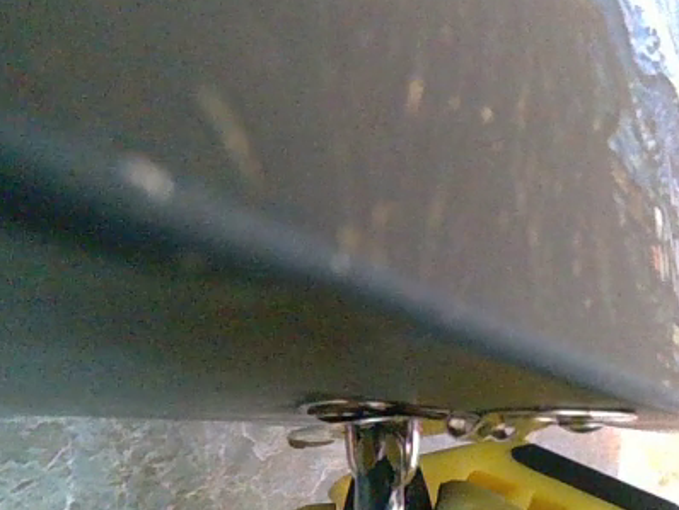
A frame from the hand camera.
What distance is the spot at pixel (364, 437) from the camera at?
76 mm

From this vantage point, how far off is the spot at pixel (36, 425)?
122 mm

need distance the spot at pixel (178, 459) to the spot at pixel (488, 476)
68 mm

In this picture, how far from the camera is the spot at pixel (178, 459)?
150 mm

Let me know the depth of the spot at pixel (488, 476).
135 mm

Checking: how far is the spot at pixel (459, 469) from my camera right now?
135 mm

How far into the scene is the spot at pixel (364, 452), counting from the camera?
74 mm

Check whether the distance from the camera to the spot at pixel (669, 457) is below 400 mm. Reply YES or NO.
NO

